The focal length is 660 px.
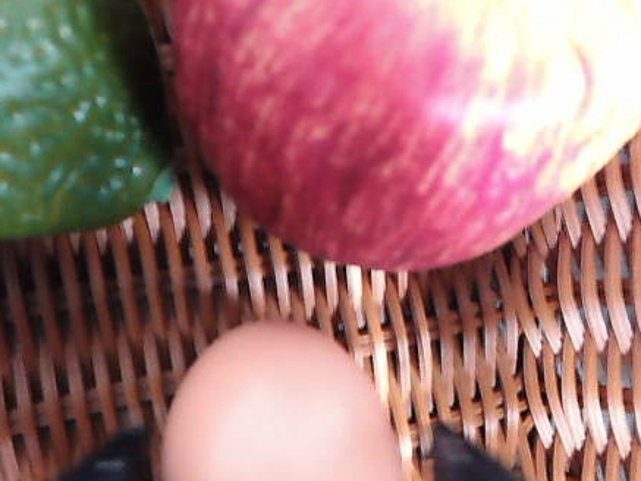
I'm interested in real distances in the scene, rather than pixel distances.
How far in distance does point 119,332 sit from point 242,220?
0.114 ft

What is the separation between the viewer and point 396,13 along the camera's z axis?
0.236 feet

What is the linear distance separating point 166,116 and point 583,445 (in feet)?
0.356

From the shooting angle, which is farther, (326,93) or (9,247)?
(9,247)

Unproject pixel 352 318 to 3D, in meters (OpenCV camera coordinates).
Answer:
(0.007, 0.017, 0.143)

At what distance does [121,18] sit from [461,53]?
0.169ft

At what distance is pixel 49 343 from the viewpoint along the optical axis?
0.132 m

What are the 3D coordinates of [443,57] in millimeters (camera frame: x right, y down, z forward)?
(13, -19, 73)

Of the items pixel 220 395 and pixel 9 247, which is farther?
pixel 9 247

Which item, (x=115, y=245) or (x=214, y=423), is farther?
(x=115, y=245)

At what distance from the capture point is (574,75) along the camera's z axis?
3.02 inches

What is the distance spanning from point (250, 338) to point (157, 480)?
0.099ft

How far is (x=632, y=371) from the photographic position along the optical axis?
130 mm

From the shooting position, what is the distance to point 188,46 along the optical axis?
86 mm

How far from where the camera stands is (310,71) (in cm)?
7.5

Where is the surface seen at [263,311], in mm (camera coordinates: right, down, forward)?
(-12, 15, 140)

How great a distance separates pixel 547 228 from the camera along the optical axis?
0.462ft

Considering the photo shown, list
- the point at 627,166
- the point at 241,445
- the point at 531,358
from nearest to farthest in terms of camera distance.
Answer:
the point at 241,445, the point at 627,166, the point at 531,358

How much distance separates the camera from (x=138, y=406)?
13.5 centimetres

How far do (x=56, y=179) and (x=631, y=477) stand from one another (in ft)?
0.396

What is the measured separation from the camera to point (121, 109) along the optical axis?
0.098m

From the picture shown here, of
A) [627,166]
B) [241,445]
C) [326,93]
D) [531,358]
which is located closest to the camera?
[326,93]

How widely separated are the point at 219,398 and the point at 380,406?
0.029 m
